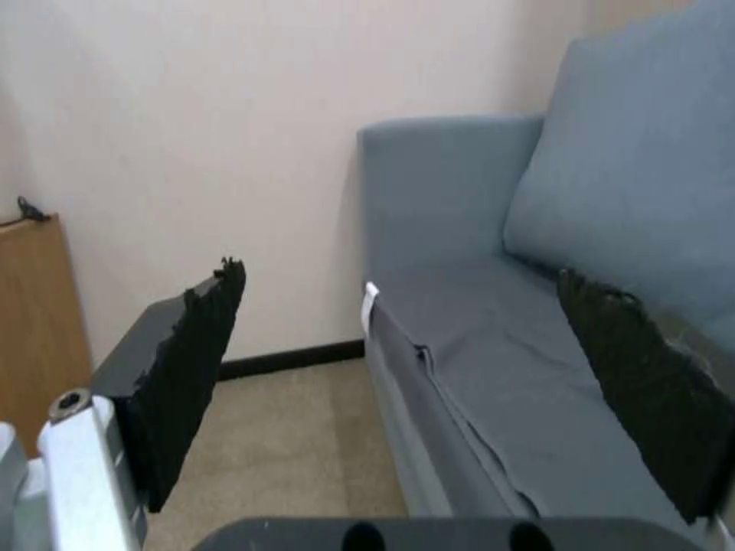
Operator: Roughly how far is the point at <388, 256> from the point at <347, 124> in the actual scene in cm? Tell me briefly.
Robot: Roughly 33.2 centimeters.
Operator: Say whether the point at <184, 220> is located less than 60 centimeters from the camera that shot this. (Y/N)
Robot: N.
Operator: From this vantage point, how far off is the point at <388, 256> in cm? Tell me briefly.
Robot: 104.5 centimeters from the camera.
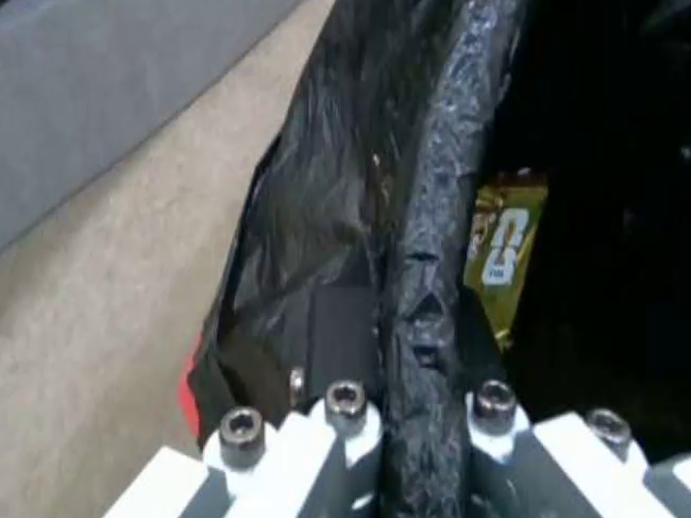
Operator: Roughly how far is the point at <134, 232> from the point at <20, 187> in the actual scene in cm? Tell me briefly.
Robot: Roughly 11.3 centimeters.
Operator: Say whether the point at <26, 487> is located less than 18 centimeters from the camera that shot this. (Y/N)
Robot: N.
Operator: From this vantage point, how far off is the point at <132, 341> in cm? Tell me briefly.
Robot: 50.5 centimeters from the camera.
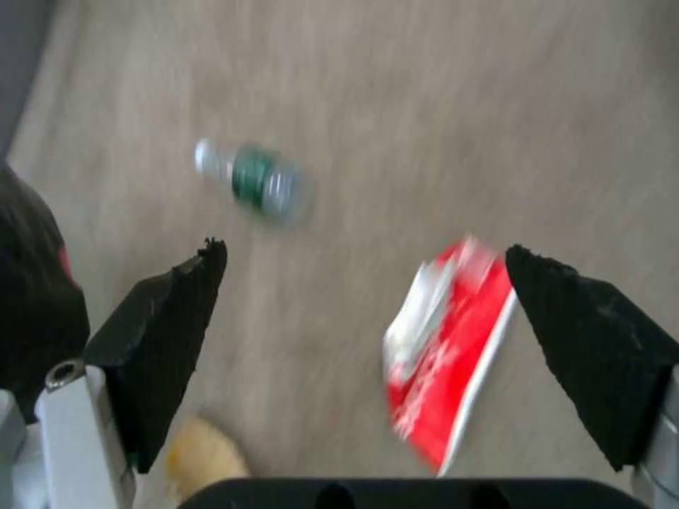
Operator: Roughly how far is the point at <503, 234> from the point at <402, 62> in the actual scene in cm? Tell me briefly.
Robot: Roughly 20.9 centimeters.
Operator: Say whether the point at <503, 234> is located less than 17 centimeters from the camera that shot this. (Y/N)
Robot: N.
Operator: From this vantage point, how far off is the point at <577, 112> in cm? Tell me briefly.
Robot: 35.5 centimeters from the camera.
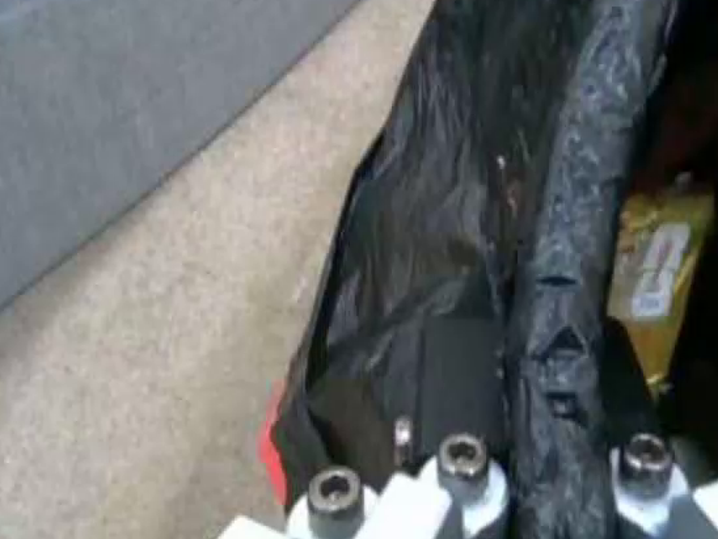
Operator: Roughly how far is the point at <164, 269> from the point at <194, 95> in the actual scene in cm? Tell me briefly.
Robot: Roughly 12.3 centimeters.
Operator: Say whether the point at <203, 417> is located less than 89 centimeters from the camera that shot this. (Y/N)
Robot: Y.
Operator: From this vantage point, how far off is the point at <164, 269> in cm? Tell me briefly.
Robot: 57.8 centimeters from the camera.
